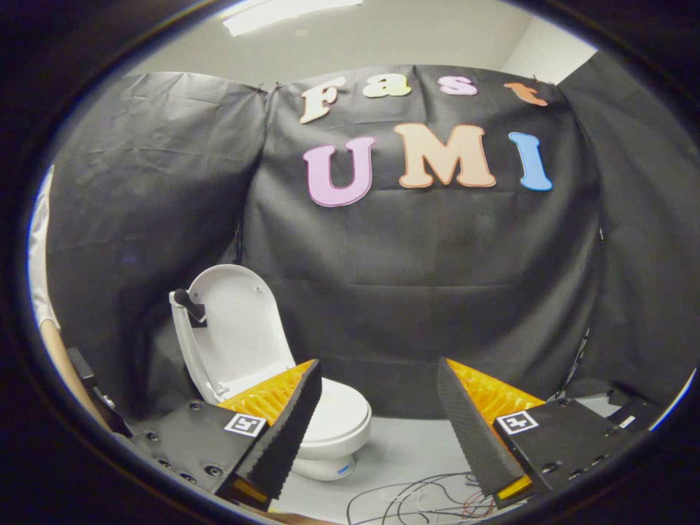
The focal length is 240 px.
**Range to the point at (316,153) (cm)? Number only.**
87.3

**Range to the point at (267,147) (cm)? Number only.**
97.4

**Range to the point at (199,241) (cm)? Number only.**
77.2

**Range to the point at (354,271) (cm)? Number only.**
80.7

